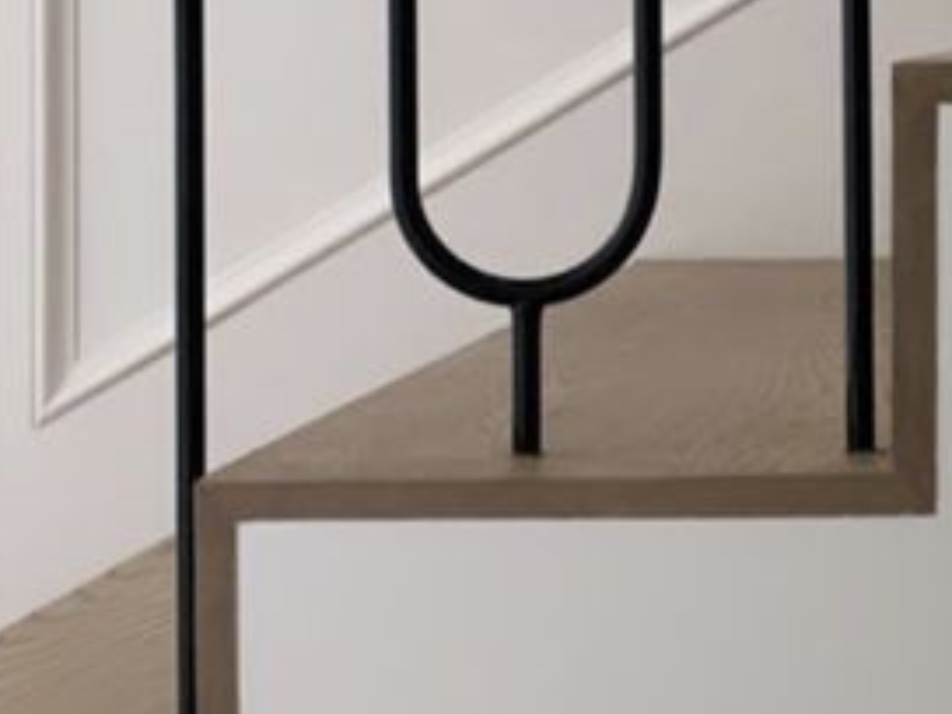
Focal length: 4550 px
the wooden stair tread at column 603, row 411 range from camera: 6 feet
